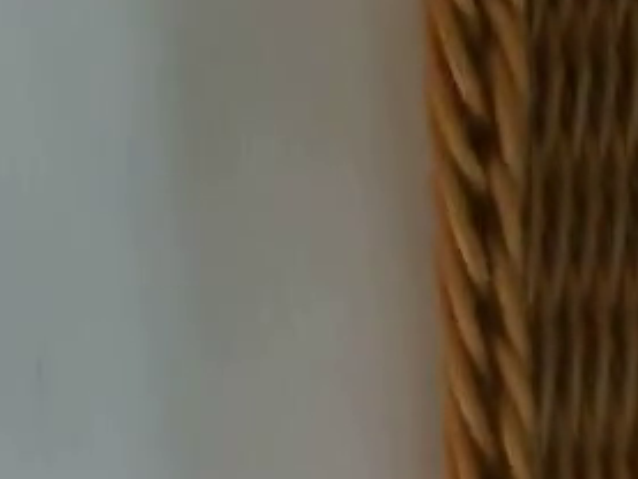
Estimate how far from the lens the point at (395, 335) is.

It's 279mm away.

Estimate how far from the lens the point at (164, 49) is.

It's 277mm away.

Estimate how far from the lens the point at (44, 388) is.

It's 262mm away.

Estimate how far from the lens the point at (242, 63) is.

It's 280mm away.

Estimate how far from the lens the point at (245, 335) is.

It's 273mm away.

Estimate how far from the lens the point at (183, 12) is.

It's 279mm away.

